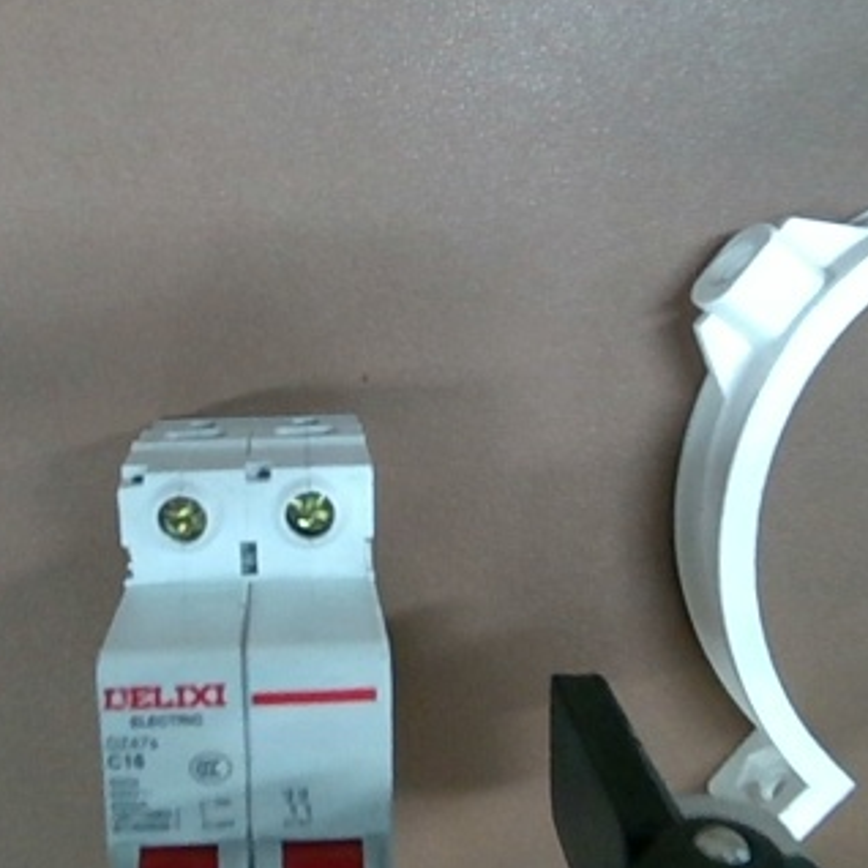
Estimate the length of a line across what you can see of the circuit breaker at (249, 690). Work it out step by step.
True size ≈ 3.6 cm
Edges: (96, 693), (391, 689)
Apparent size = √((391 − 96)² + (693 − 689)²) = 295 px
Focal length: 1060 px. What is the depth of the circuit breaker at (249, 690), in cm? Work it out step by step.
Depth = focal length × true size / apparent size = 1060 × 3.6 / 295 = 12.9 cm
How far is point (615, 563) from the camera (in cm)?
19.2
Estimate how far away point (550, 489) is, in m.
0.190
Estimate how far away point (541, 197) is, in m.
0.183
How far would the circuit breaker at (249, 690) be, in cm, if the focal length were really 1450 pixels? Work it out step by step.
Depth = focal length × true size / apparent size = 1450 × 3.6 / 295 = 17.7 cm
